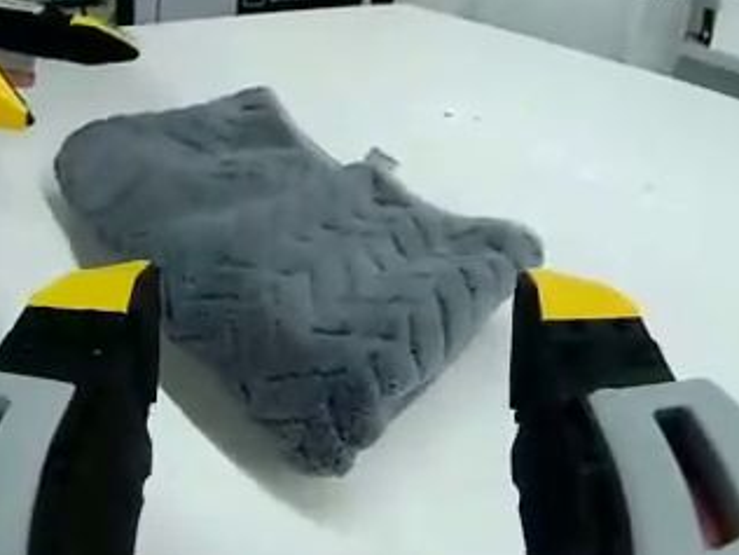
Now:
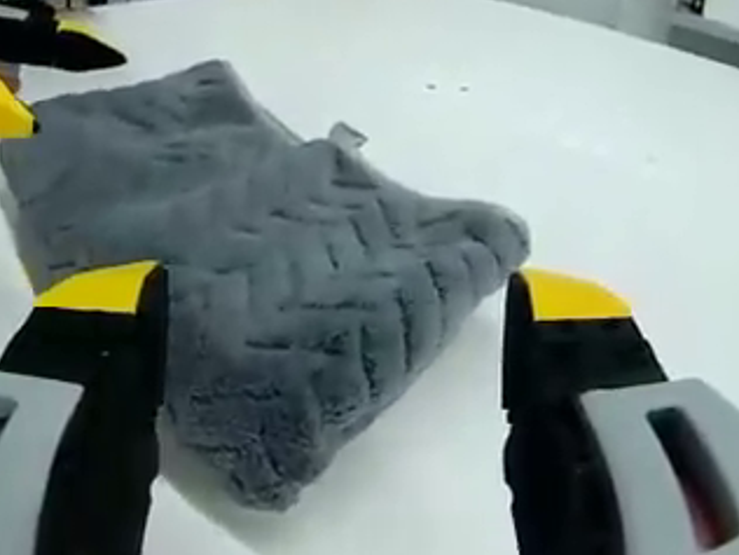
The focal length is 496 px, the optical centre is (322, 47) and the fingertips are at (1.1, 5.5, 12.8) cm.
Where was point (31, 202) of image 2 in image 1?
[94, 213]
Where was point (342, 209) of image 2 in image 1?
[381, 223]
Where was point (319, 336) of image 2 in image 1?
[374, 324]
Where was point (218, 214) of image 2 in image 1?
[278, 225]
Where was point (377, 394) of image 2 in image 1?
[423, 373]
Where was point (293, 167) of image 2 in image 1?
[336, 186]
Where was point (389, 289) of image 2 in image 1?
[428, 287]
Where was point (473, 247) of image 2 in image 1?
[497, 257]
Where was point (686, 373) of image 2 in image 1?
[693, 374]
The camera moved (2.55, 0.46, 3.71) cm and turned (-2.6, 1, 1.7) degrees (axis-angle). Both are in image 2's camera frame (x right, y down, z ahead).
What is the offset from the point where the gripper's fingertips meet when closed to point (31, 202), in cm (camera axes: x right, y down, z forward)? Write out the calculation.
Same point in image 1: (94, 213)
Lens distortion: too large to triangulate
Depth ≈ 23.8 cm
Right of the camera ≈ -16.6 cm
Down from the camera ≈ 8.9 cm
From the fingertips = (right, down, depth) - fingertips = (-16.6, 8.9, 23.8) - (1.1, 5.5, 12.8) = (-17.7, 3.4, 11.0) cm
Between the fingers? no
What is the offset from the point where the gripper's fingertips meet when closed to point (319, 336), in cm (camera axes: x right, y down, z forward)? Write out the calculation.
Same point in image 1: (374, 324)
Lens distortion: too large to triangulate
Depth ≈ 17.8 cm
Right of the camera ≈ -0.1 cm
Down from the camera ≈ 11.8 cm
From the fingertips = (right, down, depth) - fingertips = (-0.1, 11.8, 17.8) - (1.1, 5.5, 12.8) = (-1.2, 6.3, 5.0) cm
Between the fingers? no
